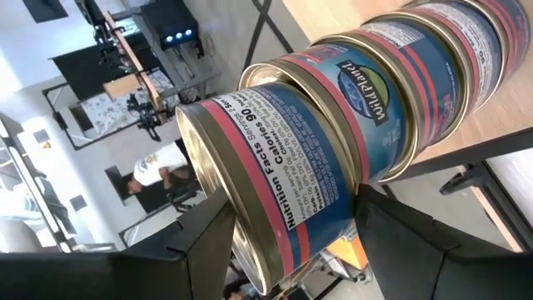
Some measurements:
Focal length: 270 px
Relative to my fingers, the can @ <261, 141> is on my left.
